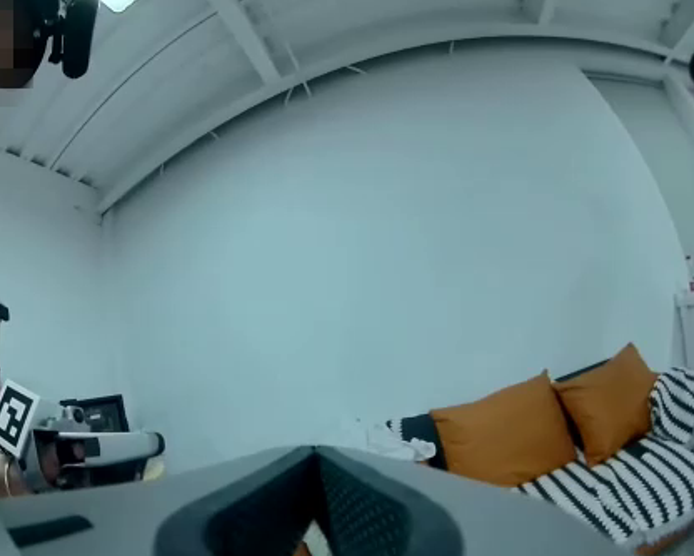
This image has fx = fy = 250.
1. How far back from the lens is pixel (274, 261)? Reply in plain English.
The distance between the lens and pixel (274, 261) is 47.9 inches.
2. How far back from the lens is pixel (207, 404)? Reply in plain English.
The distance between the lens and pixel (207, 404) is 43.5 inches.
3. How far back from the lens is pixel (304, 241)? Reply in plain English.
The distance between the lens and pixel (304, 241) is 47.7 inches.
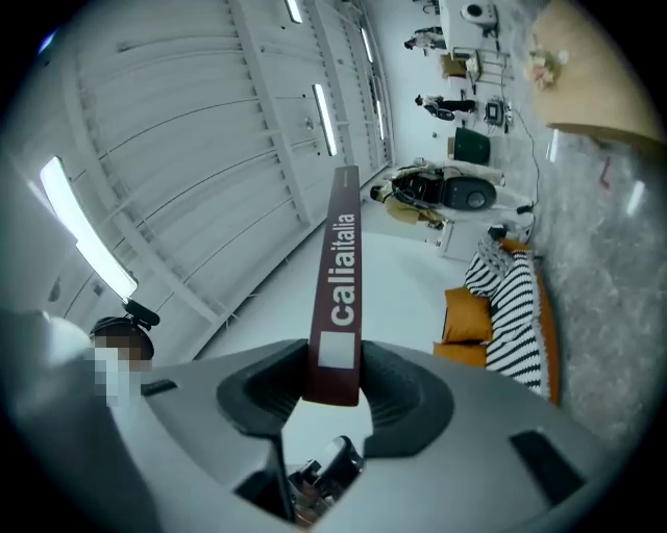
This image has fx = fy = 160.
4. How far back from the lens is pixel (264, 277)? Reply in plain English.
The distance between the lens and pixel (264, 277) is 71.9 inches.
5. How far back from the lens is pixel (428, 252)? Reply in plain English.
The distance between the lens and pixel (428, 252) is 63.3 inches.
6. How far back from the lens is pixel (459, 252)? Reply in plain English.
The distance between the lens and pixel (459, 252) is 54.1 inches.
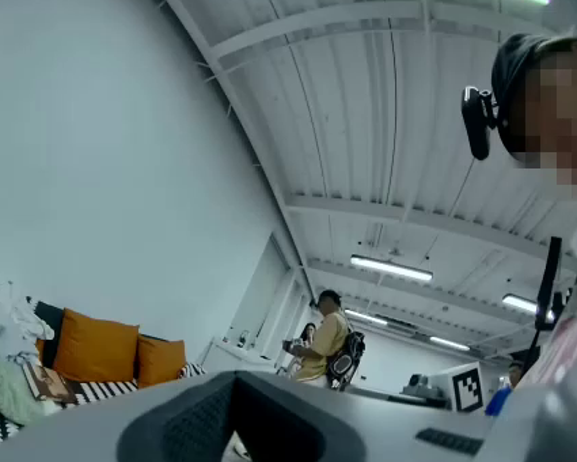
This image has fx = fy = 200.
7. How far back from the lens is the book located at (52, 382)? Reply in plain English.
The distance between the lens and the book located at (52, 382) is 11.9 inches.
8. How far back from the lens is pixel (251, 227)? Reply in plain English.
The distance between the lens and pixel (251, 227) is 89.9 inches.
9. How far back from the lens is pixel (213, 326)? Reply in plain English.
The distance between the lens and pixel (213, 326) is 69.2 inches.
